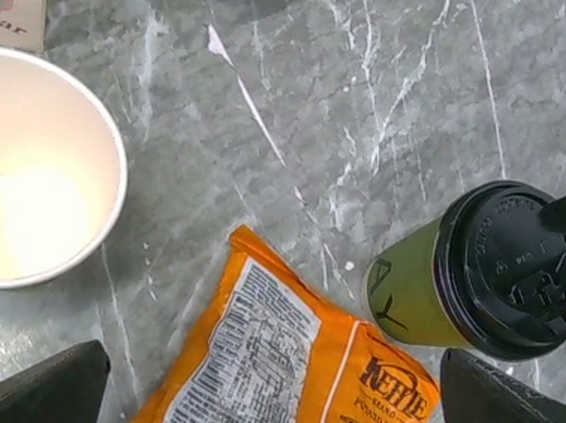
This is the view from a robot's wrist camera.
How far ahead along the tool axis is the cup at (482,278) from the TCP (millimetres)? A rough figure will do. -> 97
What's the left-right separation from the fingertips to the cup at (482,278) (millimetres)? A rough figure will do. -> 93 to the right
